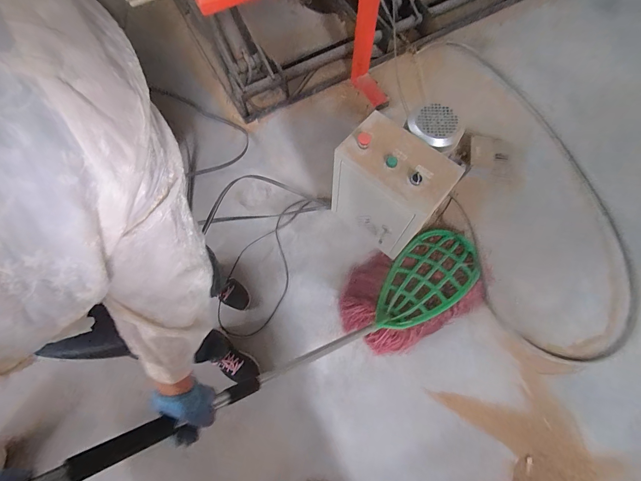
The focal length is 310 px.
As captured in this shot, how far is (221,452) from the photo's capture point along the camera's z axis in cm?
110.1

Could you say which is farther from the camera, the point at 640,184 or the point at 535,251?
the point at 640,184

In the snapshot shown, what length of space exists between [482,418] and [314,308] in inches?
28.48

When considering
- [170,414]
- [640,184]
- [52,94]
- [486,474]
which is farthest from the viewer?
[640,184]

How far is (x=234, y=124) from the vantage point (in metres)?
1.60

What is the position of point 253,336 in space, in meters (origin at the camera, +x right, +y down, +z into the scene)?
(-0.261, 0.372, 1.225)

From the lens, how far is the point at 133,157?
183mm

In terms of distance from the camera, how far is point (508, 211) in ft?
4.75

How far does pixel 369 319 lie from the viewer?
1.19m

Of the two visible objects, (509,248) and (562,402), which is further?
(509,248)

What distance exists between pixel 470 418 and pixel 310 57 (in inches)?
72.12

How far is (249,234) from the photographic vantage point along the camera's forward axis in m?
1.39

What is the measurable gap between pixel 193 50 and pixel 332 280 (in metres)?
1.50

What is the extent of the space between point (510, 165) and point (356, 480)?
1.46 metres

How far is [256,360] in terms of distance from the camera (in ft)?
3.84

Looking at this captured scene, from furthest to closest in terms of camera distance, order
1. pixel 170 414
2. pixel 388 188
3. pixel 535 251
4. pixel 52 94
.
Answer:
pixel 535 251
pixel 388 188
pixel 170 414
pixel 52 94

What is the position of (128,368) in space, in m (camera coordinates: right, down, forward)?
(-0.829, 0.552, 1.363)

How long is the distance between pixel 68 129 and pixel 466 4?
7.944ft

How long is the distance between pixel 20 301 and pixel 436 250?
4.275 ft

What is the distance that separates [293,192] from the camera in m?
1.41

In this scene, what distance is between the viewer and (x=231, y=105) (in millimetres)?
1635

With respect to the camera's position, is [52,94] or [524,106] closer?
[52,94]

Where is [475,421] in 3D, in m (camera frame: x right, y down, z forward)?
(0.558, 0.652, 1.132)
